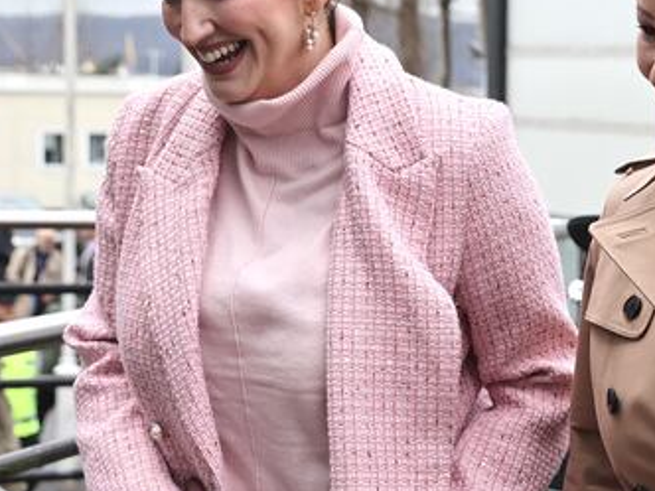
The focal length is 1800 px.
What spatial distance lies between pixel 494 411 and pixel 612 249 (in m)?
0.27

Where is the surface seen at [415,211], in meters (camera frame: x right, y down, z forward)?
(0.11, -0.04, 2.23)

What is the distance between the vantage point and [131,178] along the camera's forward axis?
2.41 meters

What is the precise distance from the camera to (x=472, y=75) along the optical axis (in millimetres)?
32327

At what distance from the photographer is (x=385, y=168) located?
2.23m

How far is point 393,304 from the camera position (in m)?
2.18

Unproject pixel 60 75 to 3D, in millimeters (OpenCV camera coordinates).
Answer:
(-7464, -4754, 51026)

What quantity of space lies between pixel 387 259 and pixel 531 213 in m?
0.22

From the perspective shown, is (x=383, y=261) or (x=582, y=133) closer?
(x=383, y=261)

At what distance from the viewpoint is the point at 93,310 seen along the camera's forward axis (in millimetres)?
2510

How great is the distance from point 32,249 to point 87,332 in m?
16.0

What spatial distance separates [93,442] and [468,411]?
0.49 metres

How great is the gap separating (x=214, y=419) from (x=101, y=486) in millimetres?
191

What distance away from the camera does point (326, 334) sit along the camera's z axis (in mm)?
2191

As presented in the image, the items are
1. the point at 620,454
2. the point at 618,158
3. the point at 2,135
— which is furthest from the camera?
the point at 2,135

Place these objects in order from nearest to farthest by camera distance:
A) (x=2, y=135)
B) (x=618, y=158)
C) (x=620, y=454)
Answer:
(x=620, y=454)
(x=618, y=158)
(x=2, y=135)

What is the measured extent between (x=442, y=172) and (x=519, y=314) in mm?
205

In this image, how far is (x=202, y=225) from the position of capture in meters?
2.29

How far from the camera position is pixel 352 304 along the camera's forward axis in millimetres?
2177

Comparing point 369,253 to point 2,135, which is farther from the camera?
point 2,135

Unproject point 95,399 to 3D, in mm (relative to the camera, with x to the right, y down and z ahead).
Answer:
(-307, 204, 2415)

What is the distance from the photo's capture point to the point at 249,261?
228cm
